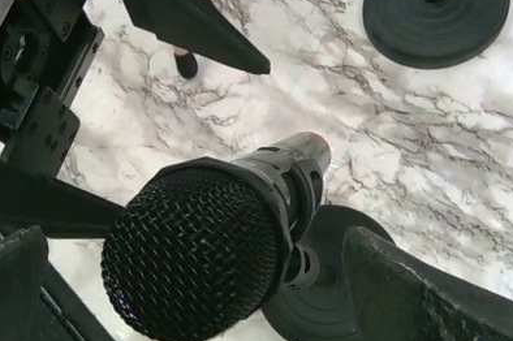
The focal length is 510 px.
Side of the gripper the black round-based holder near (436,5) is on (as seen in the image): right
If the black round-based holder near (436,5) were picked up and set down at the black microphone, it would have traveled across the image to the left.
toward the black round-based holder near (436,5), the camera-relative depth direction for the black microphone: farther
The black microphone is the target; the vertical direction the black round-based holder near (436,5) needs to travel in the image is down.
